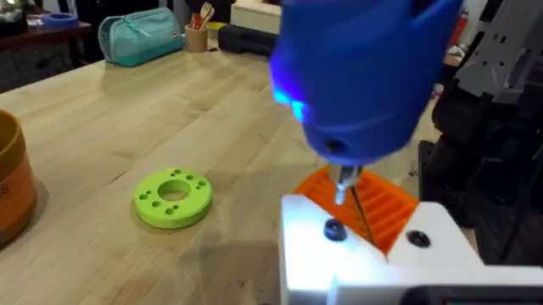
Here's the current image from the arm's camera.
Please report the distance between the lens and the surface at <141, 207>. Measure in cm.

Roughly 33.7 centimetres

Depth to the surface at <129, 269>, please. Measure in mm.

Roughly 296 millimetres

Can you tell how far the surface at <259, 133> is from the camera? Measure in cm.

Roughly 52.9 centimetres

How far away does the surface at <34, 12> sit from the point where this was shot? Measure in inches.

Roughly 54.6 inches

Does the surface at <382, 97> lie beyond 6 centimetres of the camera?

Yes

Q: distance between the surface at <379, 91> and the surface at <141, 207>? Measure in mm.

Roughly 307 millimetres

